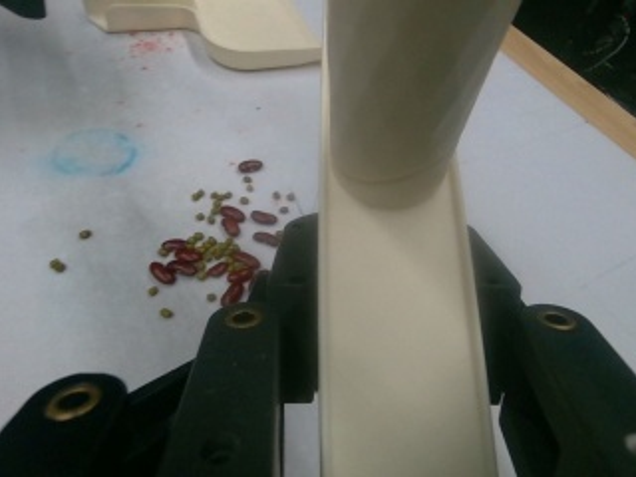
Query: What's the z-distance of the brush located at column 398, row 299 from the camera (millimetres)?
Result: About 77 mm
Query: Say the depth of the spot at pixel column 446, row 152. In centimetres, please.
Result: About 8.4 cm
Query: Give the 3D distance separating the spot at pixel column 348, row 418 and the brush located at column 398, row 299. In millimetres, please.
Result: About 22 mm
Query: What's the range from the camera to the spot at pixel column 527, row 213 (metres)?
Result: About 0.298 m
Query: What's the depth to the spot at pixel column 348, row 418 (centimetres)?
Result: About 6.7 cm
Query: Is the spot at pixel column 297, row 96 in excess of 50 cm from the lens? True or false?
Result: False
